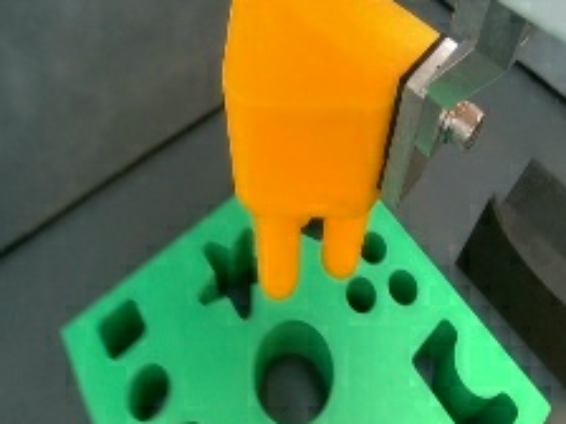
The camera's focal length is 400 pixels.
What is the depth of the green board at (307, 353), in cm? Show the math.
Actual size ≈ 28.3 cm
Opposite edges: (69, 353), (504, 353)
Size in the image = 504 − 69 = 435 px
Depth = focal length × actual size ÷ size in the image = 400 × 28.3 ÷ 435 = 26.0 cm
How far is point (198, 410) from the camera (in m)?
0.24
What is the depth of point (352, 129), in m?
0.11
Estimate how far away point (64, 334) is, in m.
0.26
